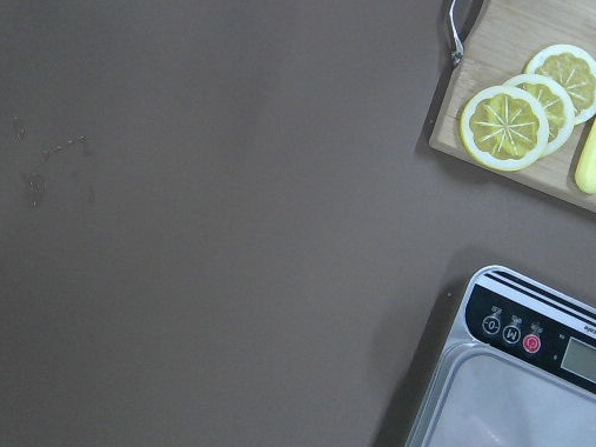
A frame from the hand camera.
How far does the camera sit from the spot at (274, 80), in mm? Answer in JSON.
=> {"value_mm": 379}
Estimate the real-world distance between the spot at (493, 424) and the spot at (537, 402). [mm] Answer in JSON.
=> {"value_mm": 32}
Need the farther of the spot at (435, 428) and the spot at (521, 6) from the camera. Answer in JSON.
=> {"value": "spot at (521, 6)"}
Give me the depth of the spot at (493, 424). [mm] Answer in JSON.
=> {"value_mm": 338}
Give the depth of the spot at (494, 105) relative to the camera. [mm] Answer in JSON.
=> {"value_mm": 370}
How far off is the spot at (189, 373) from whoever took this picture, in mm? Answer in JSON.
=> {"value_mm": 357}
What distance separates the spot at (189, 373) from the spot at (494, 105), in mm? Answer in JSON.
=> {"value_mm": 270}
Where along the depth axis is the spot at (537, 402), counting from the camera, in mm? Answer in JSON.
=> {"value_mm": 343}
